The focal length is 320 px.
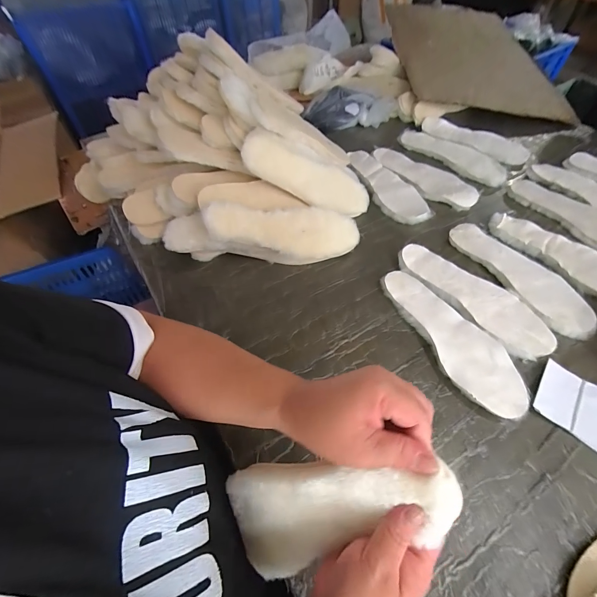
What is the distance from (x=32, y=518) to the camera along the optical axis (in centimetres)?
16.7

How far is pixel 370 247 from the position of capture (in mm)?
623

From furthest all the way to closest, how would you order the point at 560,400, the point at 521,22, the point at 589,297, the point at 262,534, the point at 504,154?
the point at 521,22
the point at 504,154
the point at 589,297
the point at 560,400
the point at 262,534

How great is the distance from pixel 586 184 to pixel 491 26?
870mm

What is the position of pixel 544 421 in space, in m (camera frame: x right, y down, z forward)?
(0.328, 0.164, 0.418)

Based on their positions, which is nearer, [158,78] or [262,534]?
[262,534]

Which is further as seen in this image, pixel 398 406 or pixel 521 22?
pixel 521 22

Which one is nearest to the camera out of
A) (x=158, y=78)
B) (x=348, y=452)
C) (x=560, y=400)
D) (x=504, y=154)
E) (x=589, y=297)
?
(x=348, y=452)

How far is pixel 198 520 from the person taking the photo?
9.58 inches

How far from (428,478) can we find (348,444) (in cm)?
5.9

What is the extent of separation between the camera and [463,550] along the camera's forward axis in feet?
1.11

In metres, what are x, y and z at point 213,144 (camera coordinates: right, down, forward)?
(-0.155, -0.281, 0.575)

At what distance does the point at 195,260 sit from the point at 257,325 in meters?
0.19

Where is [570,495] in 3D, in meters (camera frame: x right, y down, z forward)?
(0.321, 0.233, 0.369)

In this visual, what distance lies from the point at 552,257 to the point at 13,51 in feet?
8.22

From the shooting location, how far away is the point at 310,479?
0.26 m

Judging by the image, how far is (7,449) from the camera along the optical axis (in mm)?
169

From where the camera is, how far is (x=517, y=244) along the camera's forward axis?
597mm

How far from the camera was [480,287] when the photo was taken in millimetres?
535

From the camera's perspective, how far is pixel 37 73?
1.68m

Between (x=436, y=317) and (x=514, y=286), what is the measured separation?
16.0cm

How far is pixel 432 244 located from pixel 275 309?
0.34 m

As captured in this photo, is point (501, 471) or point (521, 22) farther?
point (521, 22)
